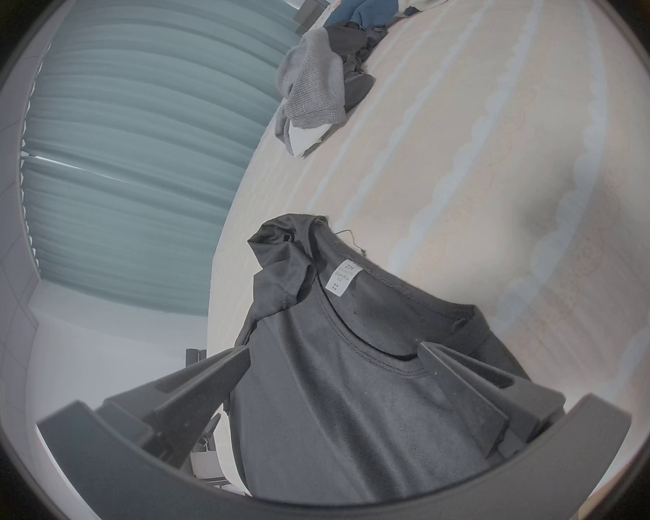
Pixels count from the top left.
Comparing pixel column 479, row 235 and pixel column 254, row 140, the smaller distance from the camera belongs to pixel column 479, row 235.
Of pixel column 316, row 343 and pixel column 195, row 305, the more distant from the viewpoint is pixel column 195, row 305.
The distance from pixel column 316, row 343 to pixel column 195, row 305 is 255.1 cm.
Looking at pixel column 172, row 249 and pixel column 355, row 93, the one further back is pixel column 172, row 249.
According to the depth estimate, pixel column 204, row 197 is 131.3 cm from the camera.
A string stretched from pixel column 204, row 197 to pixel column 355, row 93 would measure 154.6 cm.
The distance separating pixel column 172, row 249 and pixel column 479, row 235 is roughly 208.4 cm.
